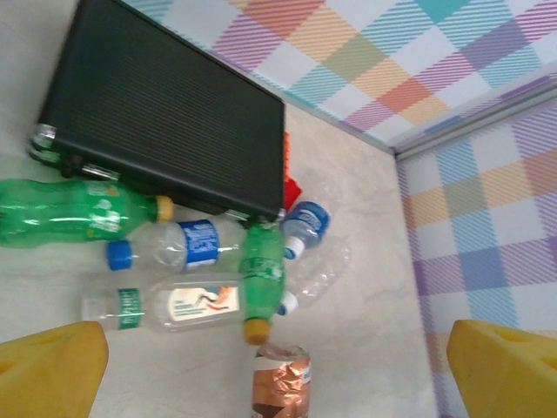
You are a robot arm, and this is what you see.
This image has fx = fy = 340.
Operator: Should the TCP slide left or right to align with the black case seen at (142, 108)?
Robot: left
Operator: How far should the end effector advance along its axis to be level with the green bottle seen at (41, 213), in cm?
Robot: approximately 19.1 cm
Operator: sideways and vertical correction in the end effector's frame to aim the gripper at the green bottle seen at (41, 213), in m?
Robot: 0.198 m to the left and 0.057 m down
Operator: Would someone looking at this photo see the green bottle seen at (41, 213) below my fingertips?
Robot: no
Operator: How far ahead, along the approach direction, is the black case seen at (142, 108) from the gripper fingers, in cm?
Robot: approximately 31.2 cm
